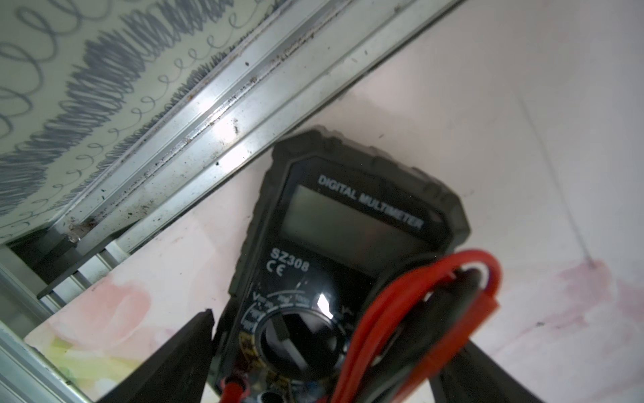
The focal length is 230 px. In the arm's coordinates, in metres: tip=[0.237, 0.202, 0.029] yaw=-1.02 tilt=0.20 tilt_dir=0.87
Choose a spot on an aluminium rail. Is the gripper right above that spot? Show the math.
Aluminium rail: pixel (209, 115)
Where the gripper would land: (317, 323)
Offset right in the image ≈ -0.066 m
Offset up in the image ≈ 0.080 m
Image right, in the arm's axes = (cos(yaw), sin(yaw)) = (cos(-1.02), sin(-1.02)) = (0.523, -0.852)
Image up, in the arm's axes = (-sin(yaw), cos(yaw)) = (0.852, 0.523)
Move = offset right * image right + offset up * image up = -0.066 * (0.523, -0.852) + 0.080 * (0.852, 0.523) = (0.034, 0.098) m
Target = tip + move = (0.237, 0.202) + (0.034, 0.098) = (0.271, 0.300) m
Distance to move = sqrt(0.034^2 + 0.098^2) = 0.104 m
Lined up (within 0.02 m)? 0.104 >= 0.02, so no
